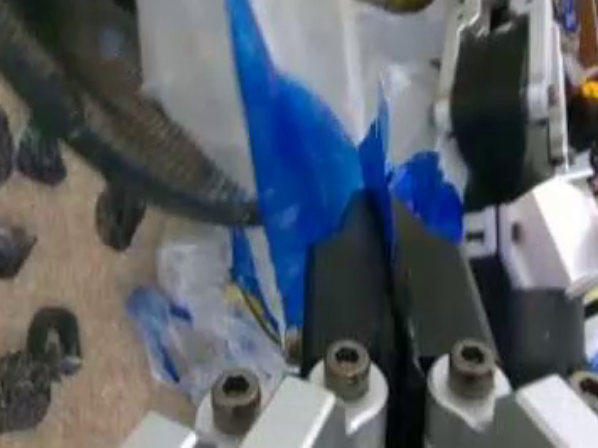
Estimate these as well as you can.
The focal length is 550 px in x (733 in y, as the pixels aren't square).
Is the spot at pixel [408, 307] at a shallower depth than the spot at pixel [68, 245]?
Yes.
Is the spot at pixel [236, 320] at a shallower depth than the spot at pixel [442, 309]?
No.
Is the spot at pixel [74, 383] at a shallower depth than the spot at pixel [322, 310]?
No.
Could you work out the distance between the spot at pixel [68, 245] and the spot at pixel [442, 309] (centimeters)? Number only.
55.8
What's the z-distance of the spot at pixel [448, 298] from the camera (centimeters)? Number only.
10.5
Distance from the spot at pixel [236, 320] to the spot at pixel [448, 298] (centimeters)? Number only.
56.7
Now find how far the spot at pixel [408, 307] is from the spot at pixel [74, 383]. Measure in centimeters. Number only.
54.8
